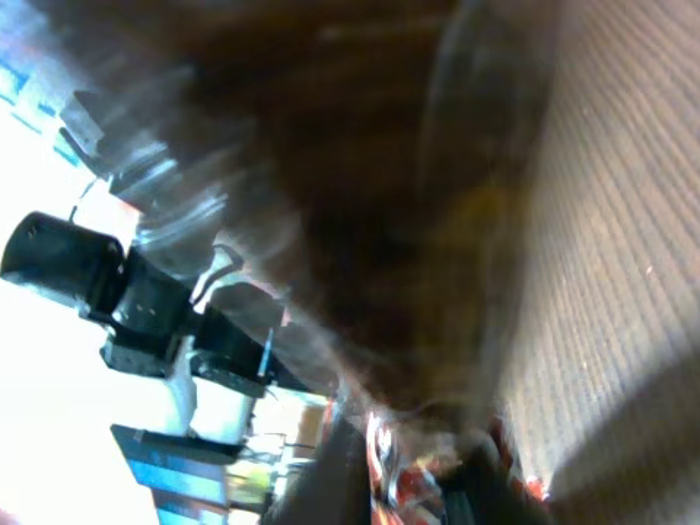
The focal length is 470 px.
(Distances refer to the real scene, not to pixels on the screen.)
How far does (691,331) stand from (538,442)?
0.209 ft

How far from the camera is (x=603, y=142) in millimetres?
139

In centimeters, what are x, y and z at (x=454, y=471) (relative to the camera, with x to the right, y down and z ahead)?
(1.4, 2.8, 6.3)

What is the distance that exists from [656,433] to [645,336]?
0.071ft

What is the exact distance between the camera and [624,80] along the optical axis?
0.441ft

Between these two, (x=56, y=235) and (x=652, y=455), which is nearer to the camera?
(x=652, y=455)

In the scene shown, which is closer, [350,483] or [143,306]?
[350,483]

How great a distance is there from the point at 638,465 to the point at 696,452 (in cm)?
1.6

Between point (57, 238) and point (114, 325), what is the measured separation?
79 millimetres

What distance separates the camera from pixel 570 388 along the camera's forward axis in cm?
12.7

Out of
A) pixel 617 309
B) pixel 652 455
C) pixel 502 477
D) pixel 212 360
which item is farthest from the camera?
pixel 212 360

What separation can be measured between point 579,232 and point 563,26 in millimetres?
101

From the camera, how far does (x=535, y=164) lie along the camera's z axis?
0.185 m

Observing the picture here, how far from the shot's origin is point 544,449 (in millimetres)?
133

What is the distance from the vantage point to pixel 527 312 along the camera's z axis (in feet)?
0.537

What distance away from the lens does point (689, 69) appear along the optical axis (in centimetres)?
10.7

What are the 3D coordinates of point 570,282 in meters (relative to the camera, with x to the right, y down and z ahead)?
(0.068, 0.006, 0.139)

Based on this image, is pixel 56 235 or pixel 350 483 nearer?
pixel 350 483

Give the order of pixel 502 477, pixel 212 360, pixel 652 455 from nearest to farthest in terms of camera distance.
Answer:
pixel 502 477 < pixel 652 455 < pixel 212 360

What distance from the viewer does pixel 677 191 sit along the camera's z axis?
0.102m

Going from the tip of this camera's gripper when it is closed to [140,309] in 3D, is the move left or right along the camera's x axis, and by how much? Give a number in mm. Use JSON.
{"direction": "left", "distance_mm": 170}

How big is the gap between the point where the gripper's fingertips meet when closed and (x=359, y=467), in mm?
28

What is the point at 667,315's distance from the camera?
0.097 m

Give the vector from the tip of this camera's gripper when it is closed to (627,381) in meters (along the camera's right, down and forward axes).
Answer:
(0.057, -0.007, 0.011)

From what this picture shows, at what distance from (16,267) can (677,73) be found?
0.401 m

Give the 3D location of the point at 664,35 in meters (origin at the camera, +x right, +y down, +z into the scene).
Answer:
(0.085, -0.061, 0.120)

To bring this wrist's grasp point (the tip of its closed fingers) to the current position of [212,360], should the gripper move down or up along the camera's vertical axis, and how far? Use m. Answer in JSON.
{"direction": "down", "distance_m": 0.049}
